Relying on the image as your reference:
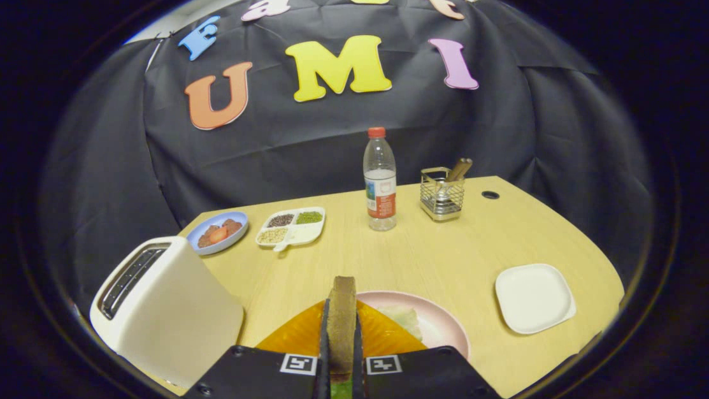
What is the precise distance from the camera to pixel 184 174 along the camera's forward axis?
26.13 inches

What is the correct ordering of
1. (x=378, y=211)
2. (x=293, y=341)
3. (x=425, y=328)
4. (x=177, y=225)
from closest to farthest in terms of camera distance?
(x=293, y=341) → (x=425, y=328) → (x=378, y=211) → (x=177, y=225)

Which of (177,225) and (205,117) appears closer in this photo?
(205,117)

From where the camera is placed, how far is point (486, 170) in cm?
78.2

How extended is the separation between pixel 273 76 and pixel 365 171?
0.60 m

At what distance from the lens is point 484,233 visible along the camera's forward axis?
376 millimetres

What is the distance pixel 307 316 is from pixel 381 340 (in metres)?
0.05

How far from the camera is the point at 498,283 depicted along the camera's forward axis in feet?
0.75

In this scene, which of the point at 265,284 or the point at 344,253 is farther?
the point at 344,253

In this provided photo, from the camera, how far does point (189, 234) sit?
0.43 meters

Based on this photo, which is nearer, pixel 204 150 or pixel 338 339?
pixel 338 339

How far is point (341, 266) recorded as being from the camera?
338mm

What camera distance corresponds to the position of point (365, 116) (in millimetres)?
690

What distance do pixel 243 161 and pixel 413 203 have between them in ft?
2.06

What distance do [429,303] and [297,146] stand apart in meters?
0.68

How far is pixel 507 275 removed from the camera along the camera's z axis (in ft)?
0.78

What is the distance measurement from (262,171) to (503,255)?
0.80m

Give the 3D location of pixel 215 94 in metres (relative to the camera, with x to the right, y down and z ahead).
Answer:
(-0.550, -0.501, 0.570)

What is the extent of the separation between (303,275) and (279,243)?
0.368ft

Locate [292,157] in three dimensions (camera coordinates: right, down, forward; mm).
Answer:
(-224, -180, 714)

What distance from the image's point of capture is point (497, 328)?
16.6cm

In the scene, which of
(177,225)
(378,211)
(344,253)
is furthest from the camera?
(177,225)

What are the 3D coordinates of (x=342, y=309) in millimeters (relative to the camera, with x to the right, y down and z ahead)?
(-7, 74, 105)
